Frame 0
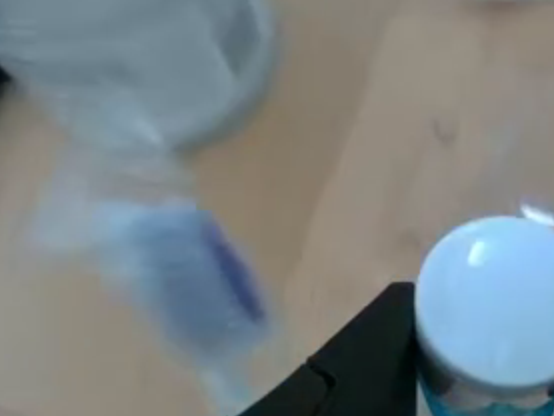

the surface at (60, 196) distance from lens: 29.7cm
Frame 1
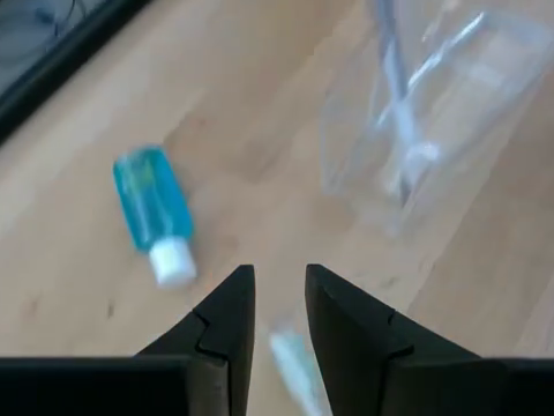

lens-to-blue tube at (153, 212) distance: 21.0cm
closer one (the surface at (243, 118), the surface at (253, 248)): the surface at (253, 248)
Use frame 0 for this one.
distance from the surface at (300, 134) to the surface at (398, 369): 21.5cm
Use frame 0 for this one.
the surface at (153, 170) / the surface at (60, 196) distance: 3.9cm
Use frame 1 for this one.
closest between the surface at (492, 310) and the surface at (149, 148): the surface at (492, 310)
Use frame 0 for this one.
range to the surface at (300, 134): 28.4cm
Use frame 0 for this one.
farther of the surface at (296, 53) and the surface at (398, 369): the surface at (296, 53)
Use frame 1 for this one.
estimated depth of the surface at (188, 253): 20.6cm
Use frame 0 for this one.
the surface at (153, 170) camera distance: 29.2cm
